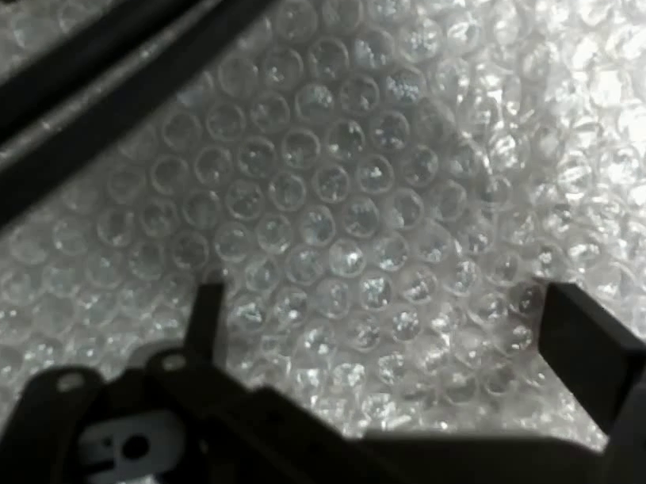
Comparing the spot at (197, 411) and the spot at (93, 244), the more distant object is the spot at (93, 244).
Seen from the camera, the spot at (45, 320) lies at a depth of 6.2 in.
The distance from the camera to the spot at (504, 408) comes out to 6.8 in.
In this image, the depth of the spot at (158, 221) is roughly 6.2 in.
The distance from the camera to the spot at (621, 226) comes out to 6.6 in.
The camera depth at the spot at (386, 405) is 6.7 in.
